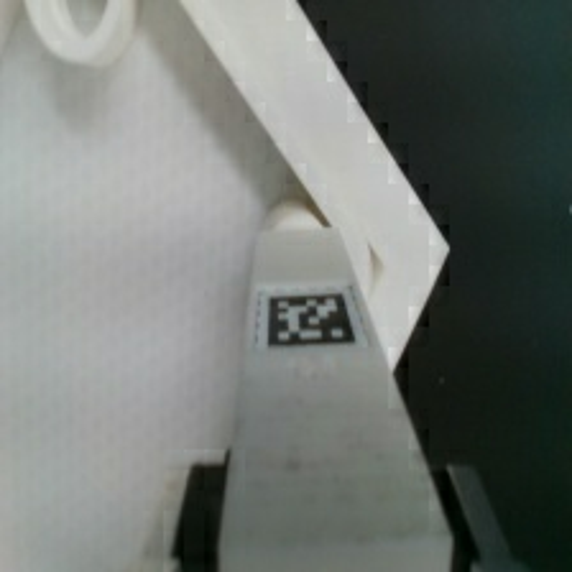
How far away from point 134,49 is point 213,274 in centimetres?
6.2

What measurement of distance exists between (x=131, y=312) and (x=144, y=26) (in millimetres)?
70

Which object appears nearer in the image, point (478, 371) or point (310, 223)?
point (310, 223)

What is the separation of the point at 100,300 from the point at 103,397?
0.086 feet

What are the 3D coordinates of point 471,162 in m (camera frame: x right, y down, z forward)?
(0.088, -0.033, 0.196)

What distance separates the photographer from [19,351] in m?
0.179

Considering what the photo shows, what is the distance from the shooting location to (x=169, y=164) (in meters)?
0.176

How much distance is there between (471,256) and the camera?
7.97 inches

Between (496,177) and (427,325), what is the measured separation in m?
0.052

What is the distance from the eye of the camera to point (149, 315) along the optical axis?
184mm

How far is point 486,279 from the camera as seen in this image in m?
0.205

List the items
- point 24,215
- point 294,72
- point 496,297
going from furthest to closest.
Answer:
point 496,297 > point 24,215 > point 294,72

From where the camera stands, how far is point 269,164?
7.12 inches

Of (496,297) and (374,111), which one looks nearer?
(374,111)

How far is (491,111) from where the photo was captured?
194 mm

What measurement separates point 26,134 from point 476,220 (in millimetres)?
205

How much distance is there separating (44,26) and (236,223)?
82 millimetres

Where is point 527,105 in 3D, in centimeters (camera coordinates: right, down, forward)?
(11.5, -4.8, 19.6)

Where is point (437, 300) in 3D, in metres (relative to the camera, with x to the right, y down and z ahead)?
(0.074, 0.005, 0.203)

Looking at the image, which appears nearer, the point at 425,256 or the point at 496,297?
the point at 425,256

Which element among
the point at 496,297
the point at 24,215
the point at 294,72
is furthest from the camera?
the point at 496,297

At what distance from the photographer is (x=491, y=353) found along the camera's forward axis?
0.211 meters

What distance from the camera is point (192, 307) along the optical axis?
0.186 m
